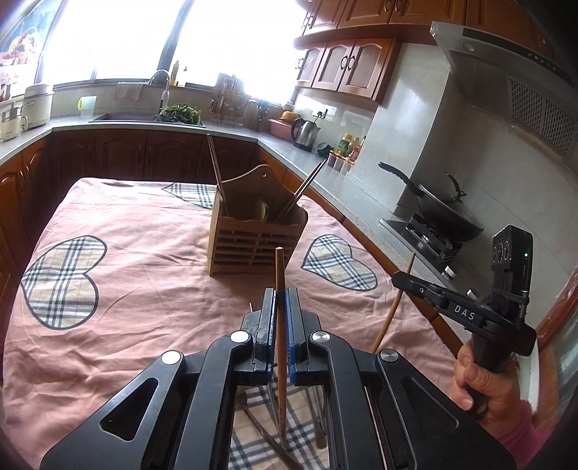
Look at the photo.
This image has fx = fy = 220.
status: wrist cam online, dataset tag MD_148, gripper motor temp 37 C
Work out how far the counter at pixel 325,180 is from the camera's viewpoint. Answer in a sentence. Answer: The counter at pixel 325,180 has a depth from the camera of 0.942 m.
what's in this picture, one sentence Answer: A black gripper holds a thin wooden stick over a pink-covered table in a kitchen, with a wooden holder of sticks further back.
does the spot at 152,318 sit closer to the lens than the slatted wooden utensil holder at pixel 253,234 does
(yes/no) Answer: yes
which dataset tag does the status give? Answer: The dataset tag is MD_148.
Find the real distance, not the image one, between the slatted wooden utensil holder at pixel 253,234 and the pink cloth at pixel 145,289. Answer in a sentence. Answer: The estimated distance from the pink cloth at pixel 145,289 to the slatted wooden utensil holder at pixel 253,234 is 0.192 m.
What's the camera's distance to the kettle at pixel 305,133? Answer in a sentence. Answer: The picture puts the kettle at pixel 305,133 at a depth of 1.504 m.
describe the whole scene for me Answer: A kitchen with wooden cabinets and grey counters runs around a table covered in a pink cloth with blue checked heart shapes. A wooden holder with sticks in it stands on the cloth, and more sticks and utensils lie nearer the camera. Black gripper jaws hold an upright wooden stick in front, and a hand grips a black device on the right.
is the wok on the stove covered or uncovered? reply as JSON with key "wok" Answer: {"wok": "covered"}
